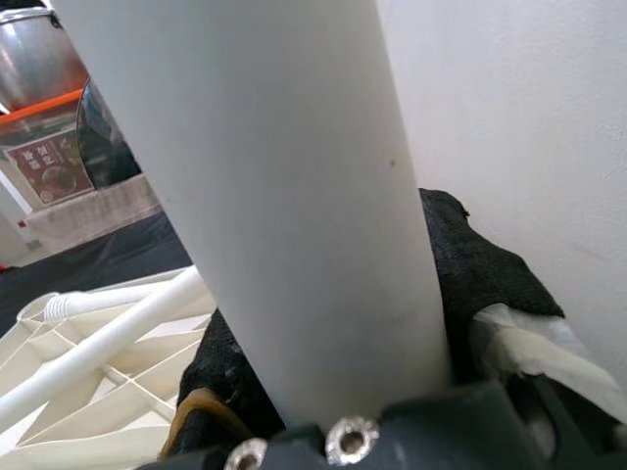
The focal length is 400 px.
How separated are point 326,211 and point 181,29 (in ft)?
0.103

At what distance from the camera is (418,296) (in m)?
0.067

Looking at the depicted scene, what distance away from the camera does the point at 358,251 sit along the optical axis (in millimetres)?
64

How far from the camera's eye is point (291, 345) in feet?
0.222

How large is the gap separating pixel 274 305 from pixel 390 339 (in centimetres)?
2.0

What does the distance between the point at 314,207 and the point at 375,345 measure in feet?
0.085

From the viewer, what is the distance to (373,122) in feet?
0.203

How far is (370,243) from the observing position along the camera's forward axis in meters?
0.065

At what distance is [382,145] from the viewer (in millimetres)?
64

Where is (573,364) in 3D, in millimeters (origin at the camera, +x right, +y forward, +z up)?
(43, 66, -23)

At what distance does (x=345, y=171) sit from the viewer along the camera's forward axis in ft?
0.199

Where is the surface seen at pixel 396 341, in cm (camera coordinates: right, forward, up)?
(1.4, 6.7, -1.9)

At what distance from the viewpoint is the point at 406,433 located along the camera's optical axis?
52 millimetres

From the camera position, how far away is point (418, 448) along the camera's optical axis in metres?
0.050

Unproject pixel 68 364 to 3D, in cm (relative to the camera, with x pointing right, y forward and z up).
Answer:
(-14.4, 23.1, -7.9)

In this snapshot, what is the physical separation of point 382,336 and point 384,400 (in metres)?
0.012

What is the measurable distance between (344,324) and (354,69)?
0.040 m
